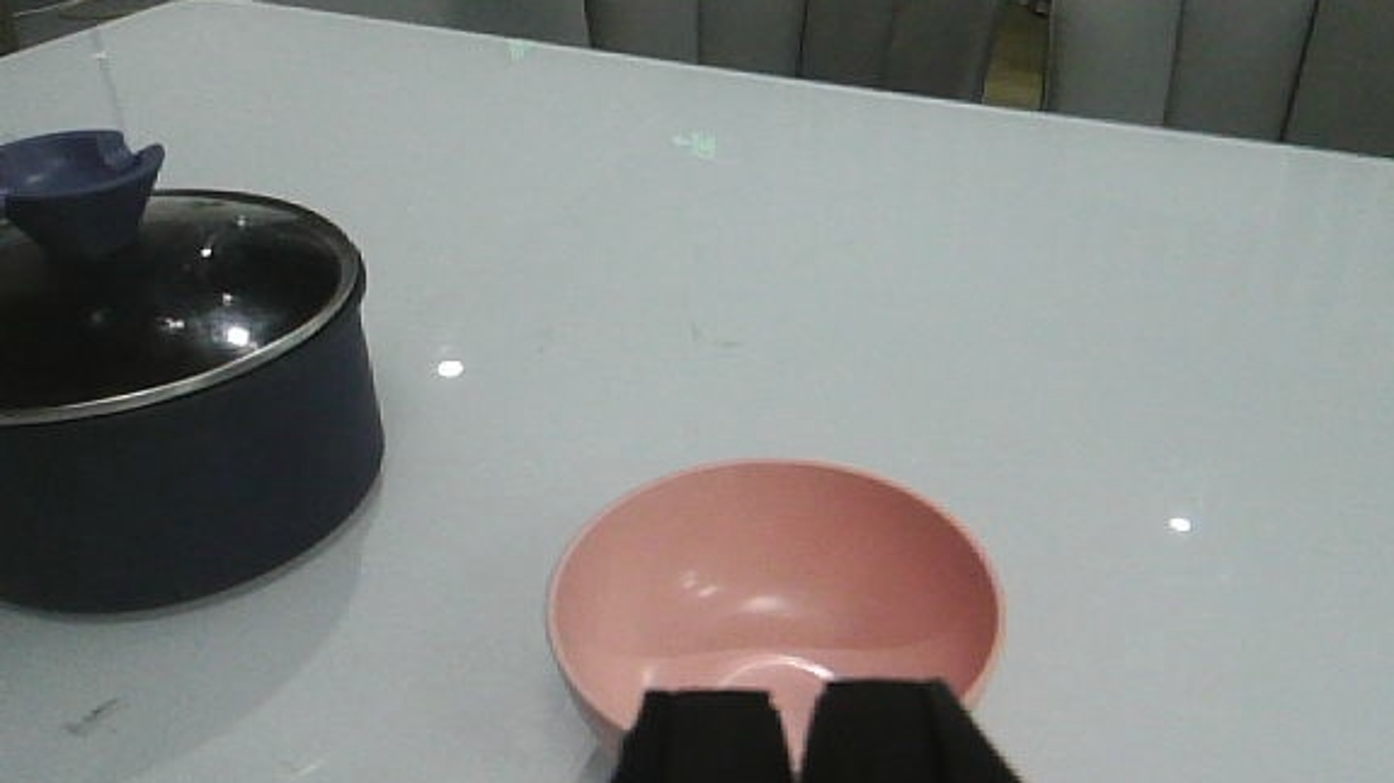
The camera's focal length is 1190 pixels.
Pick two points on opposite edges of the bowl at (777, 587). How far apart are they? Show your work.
Real span ≈ 13.2 cm
Opposite edges: (557, 574), (1000, 643)
Span in pixels = sqrt((1000 - 557)^2 + (643 - 574)^2) = 448 px
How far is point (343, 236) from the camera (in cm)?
48.1
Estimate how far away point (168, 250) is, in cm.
44.4
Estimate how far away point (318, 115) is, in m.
0.831
